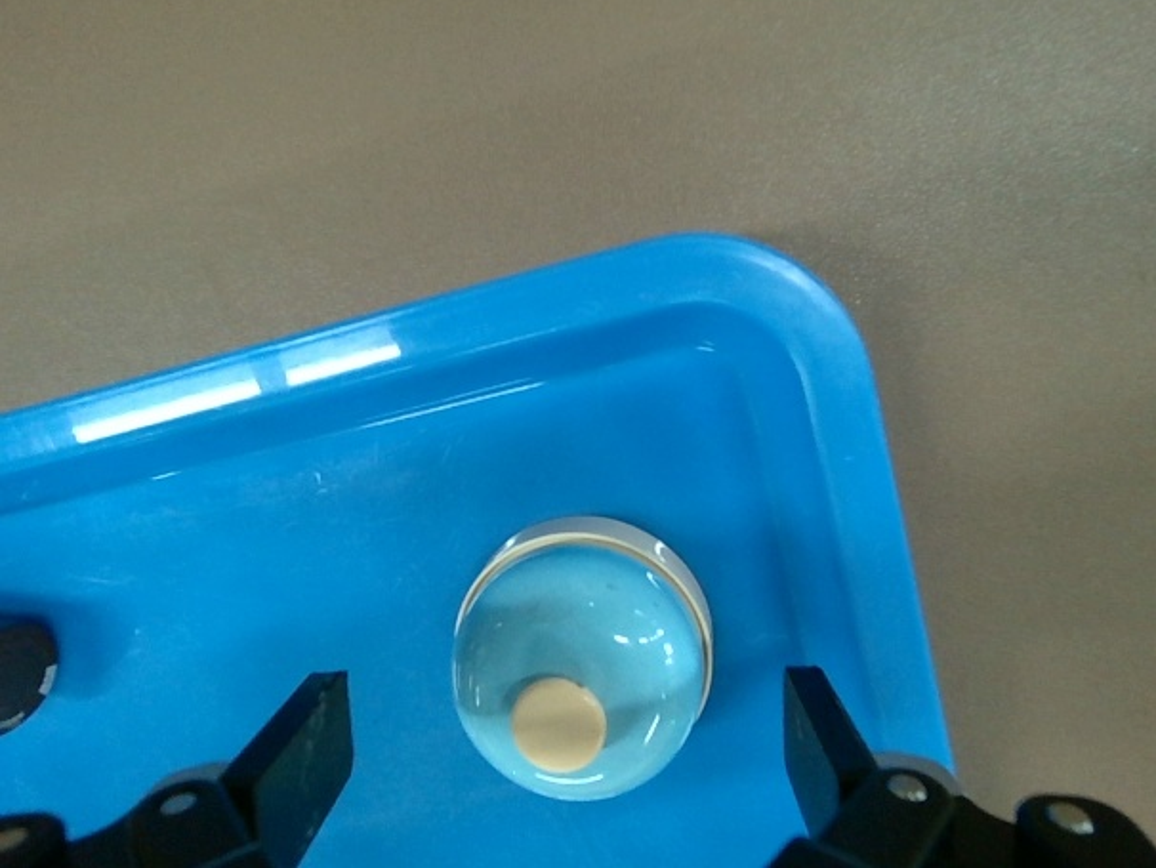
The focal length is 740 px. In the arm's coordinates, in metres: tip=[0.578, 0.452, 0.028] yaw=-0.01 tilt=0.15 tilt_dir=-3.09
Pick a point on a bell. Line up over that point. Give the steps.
Bell: pixel (582, 657)
Where the gripper would land: (566, 681)
Gap right in the image ≈ 0.005 m
Gap up in the image ≈ 0.010 m
Image right, in the arm's axes = (cos(yaw), sin(yaw)) = (cos(-0.01), sin(-0.01)) = (1.000, -0.010)
Image up, in the arm's axes = (-sin(yaw), cos(yaw)) = (0.010, 1.000)
Move = gap right × image right + gap up × image up = 0.005 × (1.000, -0.010) + 0.010 × (0.010, 1.000) = (0.005, 0.010) m
New position = tip + move = (0.578, 0.452) + (0.005, 0.010) = (0.583, 0.462) m
Length of the move = √(0.005² + 0.010²) = 0.011 m
Lined up already (within 0.02 m)? 0.011 < 0.02, so yes
